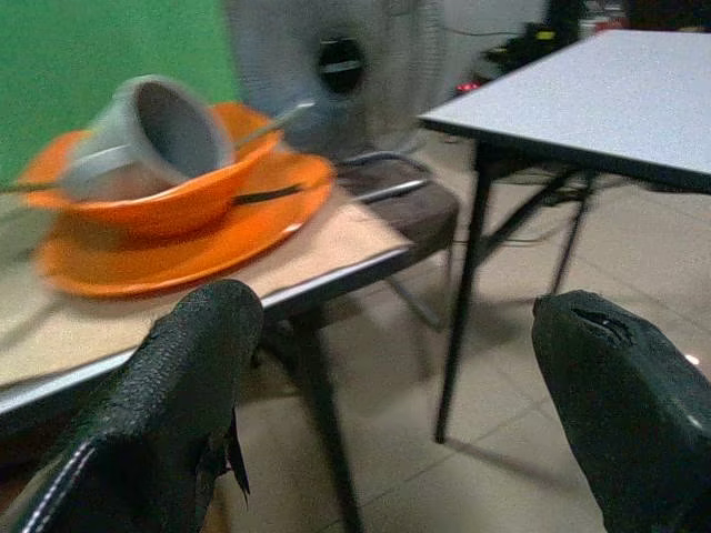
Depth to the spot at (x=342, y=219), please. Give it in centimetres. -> It's 35.8 cm away.
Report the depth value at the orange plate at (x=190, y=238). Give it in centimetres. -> 34.0 cm or so.
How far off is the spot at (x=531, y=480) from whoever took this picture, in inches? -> Roughly 33.4 in from the viewpoint.
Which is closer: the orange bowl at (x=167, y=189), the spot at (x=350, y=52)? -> The orange bowl at (x=167, y=189).
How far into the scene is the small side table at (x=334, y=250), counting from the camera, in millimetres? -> The small side table at (x=334, y=250) sits about 325 mm away.
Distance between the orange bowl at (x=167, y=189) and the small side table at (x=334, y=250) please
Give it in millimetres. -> Just about 120 mm.
